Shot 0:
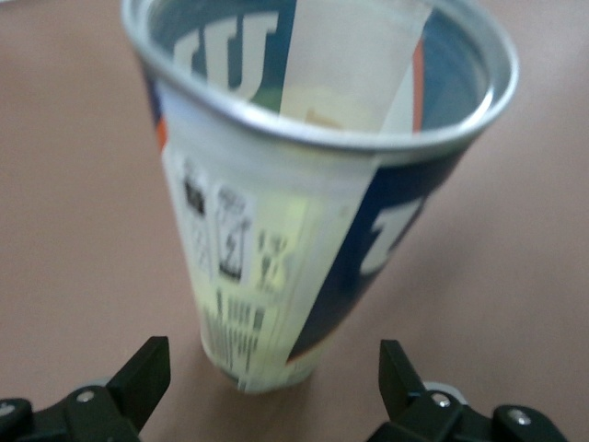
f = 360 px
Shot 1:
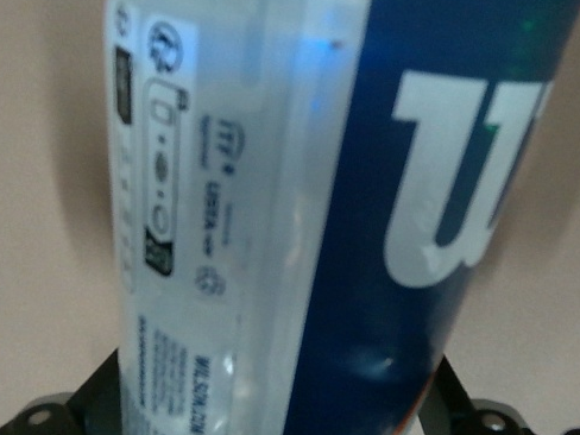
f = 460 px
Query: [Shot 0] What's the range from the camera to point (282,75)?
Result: 146mm.
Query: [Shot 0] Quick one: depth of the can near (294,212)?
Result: 79mm.
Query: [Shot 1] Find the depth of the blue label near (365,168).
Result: 71mm.
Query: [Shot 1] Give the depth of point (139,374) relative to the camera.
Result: 98mm.
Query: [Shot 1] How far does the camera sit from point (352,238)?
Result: 77mm.
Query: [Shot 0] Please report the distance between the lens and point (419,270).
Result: 286mm.
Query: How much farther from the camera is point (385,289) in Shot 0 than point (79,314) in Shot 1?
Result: 99mm.
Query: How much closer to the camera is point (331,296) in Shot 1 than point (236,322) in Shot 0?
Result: 50mm.
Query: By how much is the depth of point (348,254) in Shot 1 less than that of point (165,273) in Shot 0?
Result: 175mm.
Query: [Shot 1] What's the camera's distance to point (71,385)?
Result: 193mm.
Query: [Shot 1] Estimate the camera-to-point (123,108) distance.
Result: 74mm.
